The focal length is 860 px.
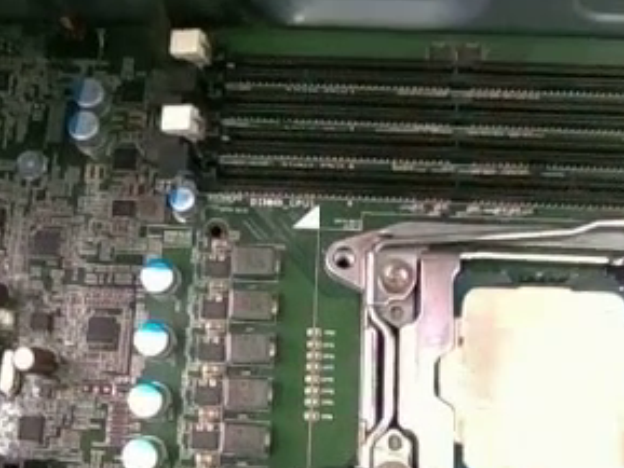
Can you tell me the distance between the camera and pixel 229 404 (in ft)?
0.667

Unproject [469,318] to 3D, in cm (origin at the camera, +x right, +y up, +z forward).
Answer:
(3.7, -2.0, 20.5)

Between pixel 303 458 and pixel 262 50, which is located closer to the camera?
pixel 303 458

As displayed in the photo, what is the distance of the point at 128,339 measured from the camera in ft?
0.695

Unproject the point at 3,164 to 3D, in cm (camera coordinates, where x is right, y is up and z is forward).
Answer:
(-8.2, 1.8, 22.3)

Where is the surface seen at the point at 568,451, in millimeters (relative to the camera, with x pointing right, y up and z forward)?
(57, -49, 198)

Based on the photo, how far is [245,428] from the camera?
0.202 meters

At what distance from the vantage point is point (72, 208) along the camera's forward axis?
0.220 m

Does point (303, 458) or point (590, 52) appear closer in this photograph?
point (303, 458)

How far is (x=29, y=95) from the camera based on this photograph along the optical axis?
227 mm

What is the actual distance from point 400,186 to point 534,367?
5.4 cm

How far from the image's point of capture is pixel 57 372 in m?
0.211

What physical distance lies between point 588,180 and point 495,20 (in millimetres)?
49

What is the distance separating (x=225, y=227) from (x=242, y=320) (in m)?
0.024

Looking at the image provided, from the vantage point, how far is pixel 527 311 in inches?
8.07

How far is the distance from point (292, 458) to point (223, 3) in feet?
0.381

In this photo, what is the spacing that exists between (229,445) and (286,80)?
93 mm

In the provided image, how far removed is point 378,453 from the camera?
20.2 centimetres

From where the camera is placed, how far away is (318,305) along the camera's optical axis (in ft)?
0.700

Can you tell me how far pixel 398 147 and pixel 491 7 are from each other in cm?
4.5
